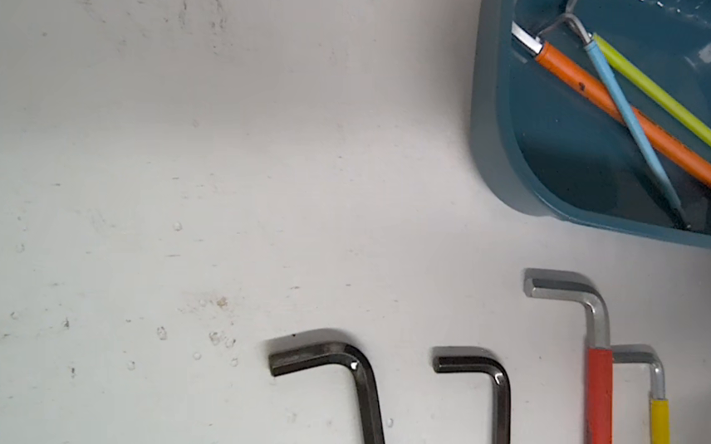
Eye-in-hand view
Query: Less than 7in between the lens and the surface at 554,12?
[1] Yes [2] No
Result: 2
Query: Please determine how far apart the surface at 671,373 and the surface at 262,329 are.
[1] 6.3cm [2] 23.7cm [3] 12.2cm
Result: 2
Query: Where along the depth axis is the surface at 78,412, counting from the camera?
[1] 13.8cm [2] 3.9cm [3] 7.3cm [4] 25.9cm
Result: 4
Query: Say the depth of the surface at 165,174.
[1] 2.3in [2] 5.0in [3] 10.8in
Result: 3
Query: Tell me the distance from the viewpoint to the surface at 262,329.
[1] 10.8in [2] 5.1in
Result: 1
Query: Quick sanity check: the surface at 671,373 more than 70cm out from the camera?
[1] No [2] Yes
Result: 1
